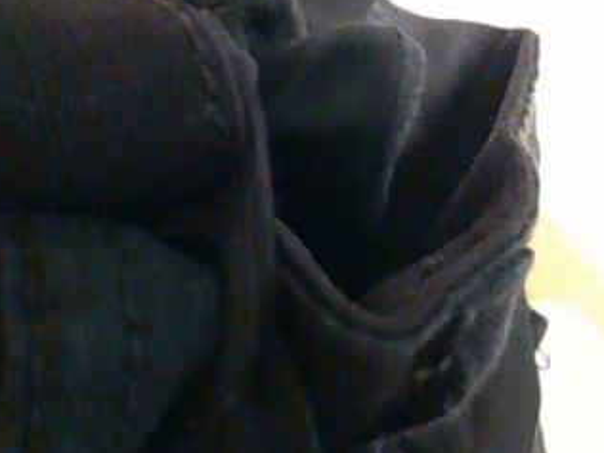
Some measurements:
Is point (174,281) less than 4.9 inches out from the lens? Reply YES or NO. -> YES
does the camera sit more than 4.4 inches from point (184,239)
Reply YES or NO. -> NO
distance camera point (186,121)
Use inches. A rough figure will do. -> About 2 inches
